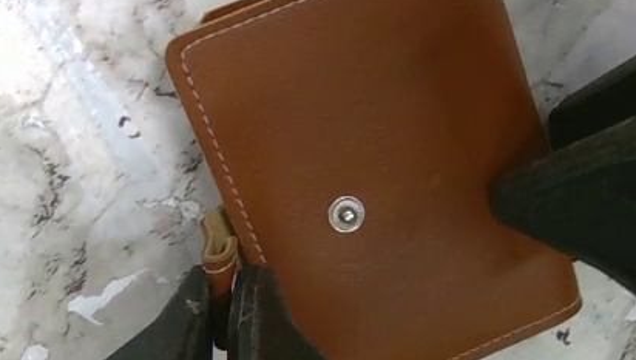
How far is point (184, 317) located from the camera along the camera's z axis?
4.18 inches

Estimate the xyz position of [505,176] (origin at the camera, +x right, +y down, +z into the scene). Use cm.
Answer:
(4.3, -0.1, 16.0)

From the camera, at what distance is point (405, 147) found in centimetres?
15.8

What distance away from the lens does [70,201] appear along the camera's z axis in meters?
0.15

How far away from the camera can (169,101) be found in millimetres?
156

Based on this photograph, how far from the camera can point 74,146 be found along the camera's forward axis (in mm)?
151

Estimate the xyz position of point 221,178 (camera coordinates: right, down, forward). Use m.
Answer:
(-0.022, 0.000, 0.147)

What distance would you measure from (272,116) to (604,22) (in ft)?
0.31

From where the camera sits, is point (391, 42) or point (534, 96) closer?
point (391, 42)

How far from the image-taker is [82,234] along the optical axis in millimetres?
156

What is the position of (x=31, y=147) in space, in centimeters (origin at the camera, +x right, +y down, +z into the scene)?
(-6.6, -0.7, 14.9)

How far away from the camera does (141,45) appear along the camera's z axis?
5.97 inches

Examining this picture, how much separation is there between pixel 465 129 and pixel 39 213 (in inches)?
4.02

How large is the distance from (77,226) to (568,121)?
12.3 cm

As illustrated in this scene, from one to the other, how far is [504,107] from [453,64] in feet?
0.06

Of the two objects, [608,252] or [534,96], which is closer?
[608,252]

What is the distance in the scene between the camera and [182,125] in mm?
157

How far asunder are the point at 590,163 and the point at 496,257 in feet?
0.13

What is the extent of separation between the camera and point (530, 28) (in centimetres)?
17.7

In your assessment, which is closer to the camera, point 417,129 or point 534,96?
point 417,129

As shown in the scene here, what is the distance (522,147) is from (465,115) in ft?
0.06
